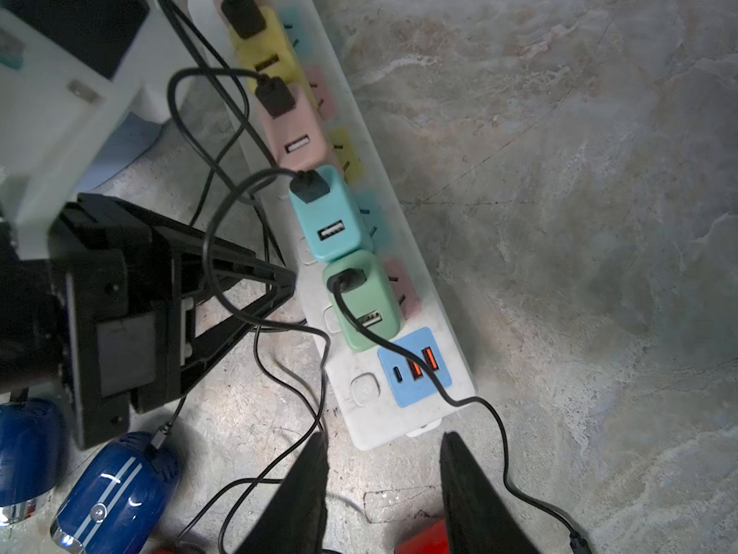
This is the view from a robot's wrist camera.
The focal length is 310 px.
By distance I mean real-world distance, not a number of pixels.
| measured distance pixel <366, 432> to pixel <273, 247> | 12.8 centimeters |
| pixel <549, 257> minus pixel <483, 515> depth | 14.1 centimeters |
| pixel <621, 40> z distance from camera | 20.9 centimeters |
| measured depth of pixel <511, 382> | 20.2 centimeters |
